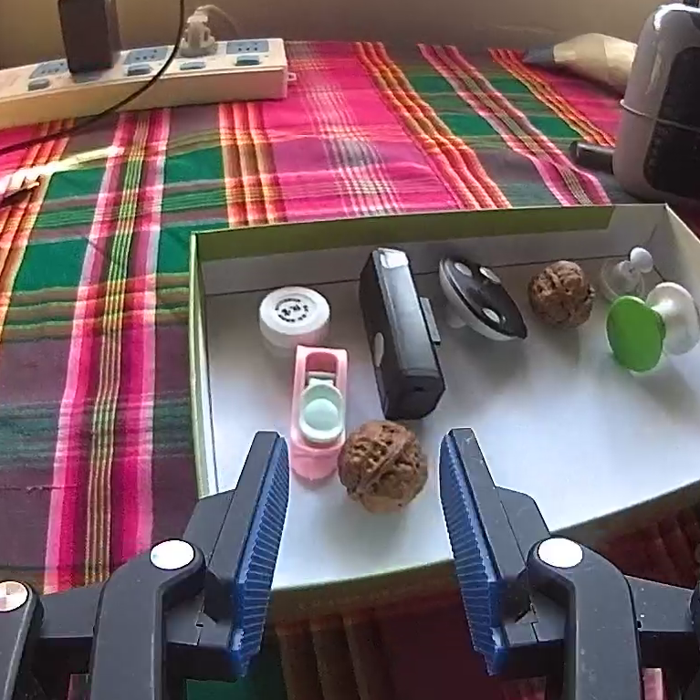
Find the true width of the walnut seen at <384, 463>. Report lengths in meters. 0.027 meters.
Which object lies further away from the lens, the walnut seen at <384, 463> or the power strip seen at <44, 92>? The power strip.
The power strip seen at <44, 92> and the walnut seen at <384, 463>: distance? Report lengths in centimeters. 36.6 centimeters.
